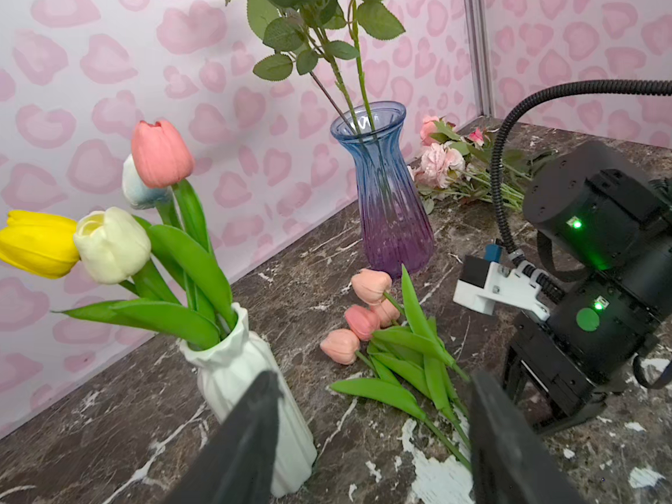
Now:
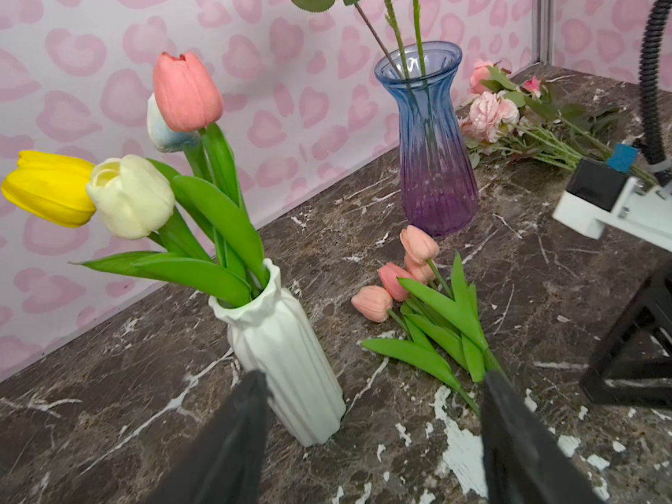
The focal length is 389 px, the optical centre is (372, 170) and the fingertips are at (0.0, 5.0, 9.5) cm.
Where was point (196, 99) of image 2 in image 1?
[170, 158]
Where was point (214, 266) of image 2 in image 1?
[185, 309]
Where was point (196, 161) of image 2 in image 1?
[168, 216]
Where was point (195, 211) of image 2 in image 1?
[168, 258]
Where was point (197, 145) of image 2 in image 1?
[168, 202]
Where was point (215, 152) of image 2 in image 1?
[186, 205]
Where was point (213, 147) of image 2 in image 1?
[184, 201]
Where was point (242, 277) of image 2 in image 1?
[212, 320]
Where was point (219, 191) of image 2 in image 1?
[191, 238]
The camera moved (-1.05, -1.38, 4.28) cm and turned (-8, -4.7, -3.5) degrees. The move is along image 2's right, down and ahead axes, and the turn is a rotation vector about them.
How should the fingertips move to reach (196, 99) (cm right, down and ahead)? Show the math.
Match in image 1: (170, 158)
Lens distortion: small, but non-square pixels can throw off triangulation
Depth ≈ 22.2 cm
Right of the camera ≈ -10.0 cm
Down from the camera ≈ -3.8 cm
Offset = (right, down, depth) - fingertips = (-10.0, -3.8, 22.2) - (0.0, 5.0, 9.5) = (-10.0, -8.8, 12.7) cm
If I closed now, would that point be between the fingertips? no
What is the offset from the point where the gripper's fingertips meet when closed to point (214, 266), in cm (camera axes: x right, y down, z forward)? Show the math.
Match in image 1: (185, 309)
Lens distortion: small, but non-square pixels can throw off triangulation
Depth ≈ 25.0 cm
Right of the camera ≈ -10.2 cm
Down from the camera ≈ 5.8 cm
Offset = (right, down, depth) - fingertips = (-10.2, 5.8, 25.0) - (0.0, 5.0, 9.5) = (-10.2, 0.8, 15.5) cm
If I closed now, would that point be between the fingertips? no
